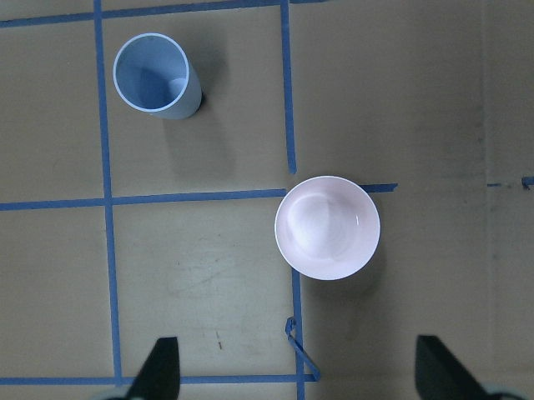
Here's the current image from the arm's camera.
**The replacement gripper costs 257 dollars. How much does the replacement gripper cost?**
257 dollars

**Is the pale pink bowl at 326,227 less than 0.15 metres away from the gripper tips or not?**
No.

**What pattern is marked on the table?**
a grid of blue lines

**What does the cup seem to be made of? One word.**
plastic

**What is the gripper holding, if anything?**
nothing

